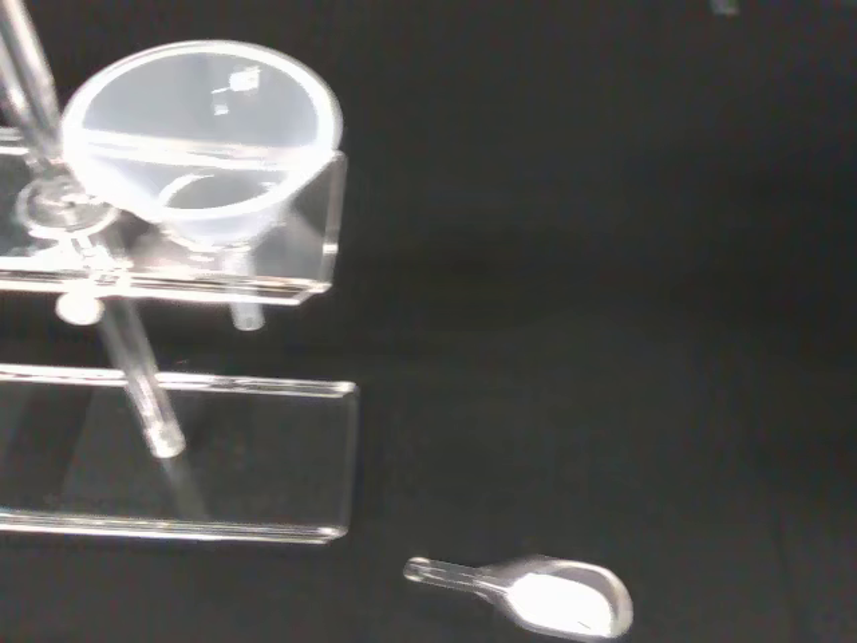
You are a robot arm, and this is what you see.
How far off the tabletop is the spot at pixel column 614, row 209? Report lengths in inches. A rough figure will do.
0
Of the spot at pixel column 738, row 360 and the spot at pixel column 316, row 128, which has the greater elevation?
spot at pixel column 316, row 128
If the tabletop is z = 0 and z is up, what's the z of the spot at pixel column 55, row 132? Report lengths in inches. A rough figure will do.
8
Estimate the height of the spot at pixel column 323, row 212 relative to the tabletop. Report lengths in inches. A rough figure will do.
7
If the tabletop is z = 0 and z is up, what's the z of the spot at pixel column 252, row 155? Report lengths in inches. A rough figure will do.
8
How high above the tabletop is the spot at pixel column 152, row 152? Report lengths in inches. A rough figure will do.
8
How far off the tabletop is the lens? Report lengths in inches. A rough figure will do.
16
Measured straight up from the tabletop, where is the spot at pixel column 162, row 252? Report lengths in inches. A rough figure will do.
7
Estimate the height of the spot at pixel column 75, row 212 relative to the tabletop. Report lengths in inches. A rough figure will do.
7
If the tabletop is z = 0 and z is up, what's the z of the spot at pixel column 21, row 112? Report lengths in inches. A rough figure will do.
9
